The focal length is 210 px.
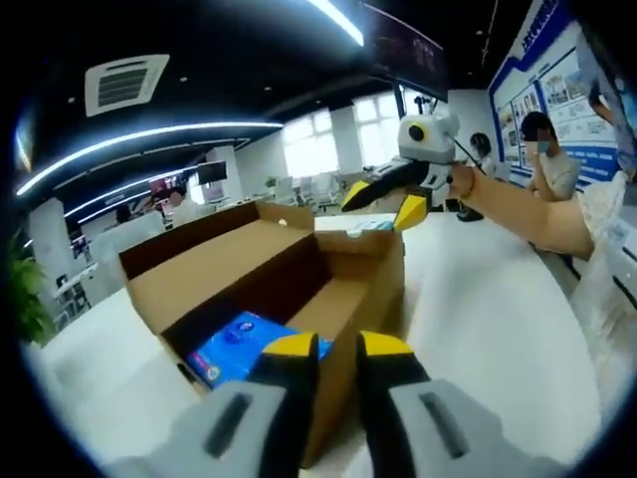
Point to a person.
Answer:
[547, 159]

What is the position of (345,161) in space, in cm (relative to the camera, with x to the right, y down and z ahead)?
(30.1, -184.4, 459.7)

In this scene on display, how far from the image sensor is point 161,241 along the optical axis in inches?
9.67

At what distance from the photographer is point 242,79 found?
7.198 ft

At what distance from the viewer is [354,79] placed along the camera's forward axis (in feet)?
9.706

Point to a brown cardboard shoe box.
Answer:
[373, 284]

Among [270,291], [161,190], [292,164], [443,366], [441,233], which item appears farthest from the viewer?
[292,164]

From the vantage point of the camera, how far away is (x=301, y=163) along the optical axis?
5.104m

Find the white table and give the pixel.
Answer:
(498, 329)

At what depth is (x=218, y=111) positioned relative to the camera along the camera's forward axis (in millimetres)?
2932

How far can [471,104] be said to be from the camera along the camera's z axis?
287.8 centimetres

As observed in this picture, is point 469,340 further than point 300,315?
No

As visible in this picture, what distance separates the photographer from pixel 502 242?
36.6 centimetres

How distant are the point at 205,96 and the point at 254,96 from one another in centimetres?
98.6

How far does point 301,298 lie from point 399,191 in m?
0.222

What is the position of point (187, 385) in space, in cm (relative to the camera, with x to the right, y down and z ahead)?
(-17.8, 17.7, 16.3)

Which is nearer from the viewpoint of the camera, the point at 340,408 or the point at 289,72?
the point at 340,408

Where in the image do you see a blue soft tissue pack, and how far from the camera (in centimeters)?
(239,349), 15.7 centimeters

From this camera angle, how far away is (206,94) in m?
2.157

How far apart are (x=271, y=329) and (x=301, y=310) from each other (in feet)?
0.390

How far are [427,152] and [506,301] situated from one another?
0.235m
